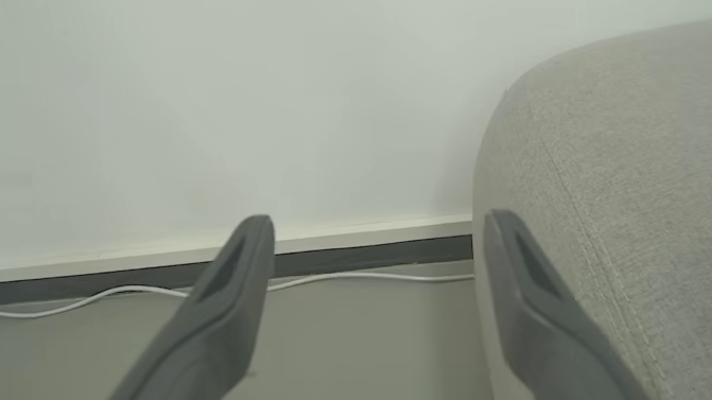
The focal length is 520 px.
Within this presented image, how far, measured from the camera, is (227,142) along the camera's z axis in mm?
601

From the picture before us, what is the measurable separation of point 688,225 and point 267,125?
0.454 meters

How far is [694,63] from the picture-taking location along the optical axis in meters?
0.289

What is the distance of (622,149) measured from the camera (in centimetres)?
25.5

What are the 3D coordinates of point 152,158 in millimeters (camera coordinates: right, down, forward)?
(-243, -49, 620)

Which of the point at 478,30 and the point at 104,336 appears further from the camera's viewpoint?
the point at 104,336

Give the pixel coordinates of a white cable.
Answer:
[33,315]

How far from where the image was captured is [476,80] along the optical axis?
53.5cm

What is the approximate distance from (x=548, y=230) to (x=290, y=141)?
15.26 inches

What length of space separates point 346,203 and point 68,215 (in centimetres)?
36.3

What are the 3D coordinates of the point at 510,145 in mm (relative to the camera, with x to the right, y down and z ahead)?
(100, -35, 337)

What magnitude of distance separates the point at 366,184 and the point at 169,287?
32.0cm

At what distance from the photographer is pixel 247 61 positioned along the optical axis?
0.531 m

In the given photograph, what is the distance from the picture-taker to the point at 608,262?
0.709 ft

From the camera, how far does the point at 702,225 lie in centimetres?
20.1

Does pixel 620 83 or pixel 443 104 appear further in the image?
pixel 443 104

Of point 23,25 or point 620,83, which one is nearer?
point 620,83

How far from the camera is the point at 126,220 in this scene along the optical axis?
0.690m

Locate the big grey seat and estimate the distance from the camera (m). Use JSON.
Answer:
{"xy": [646, 233], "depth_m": 0.213}
